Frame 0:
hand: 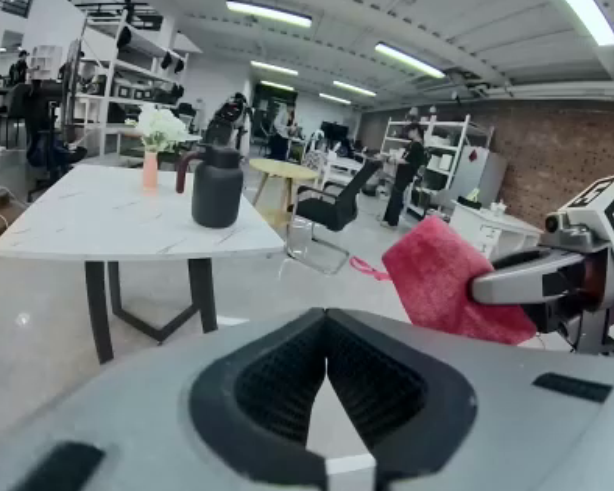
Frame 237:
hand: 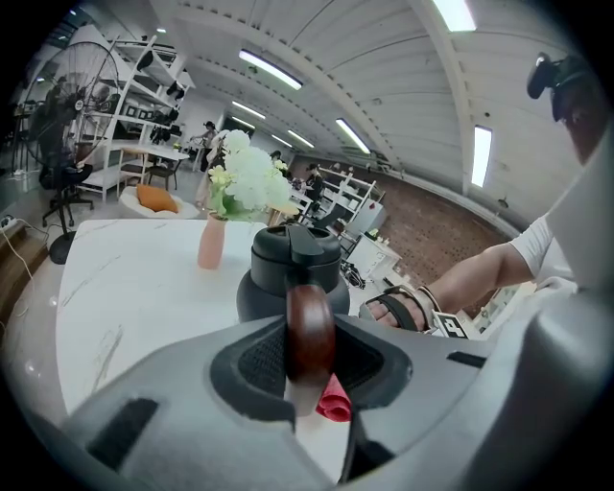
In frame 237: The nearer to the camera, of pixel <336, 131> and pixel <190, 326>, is pixel <190, 326>.
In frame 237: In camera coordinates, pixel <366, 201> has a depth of 3.64 m.
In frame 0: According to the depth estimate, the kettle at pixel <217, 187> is 0.58 m from the camera.
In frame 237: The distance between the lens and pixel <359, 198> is 3.95 m.
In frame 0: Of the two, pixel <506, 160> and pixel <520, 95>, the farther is pixel <506, 160>.
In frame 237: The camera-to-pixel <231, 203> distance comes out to 0.23 m.
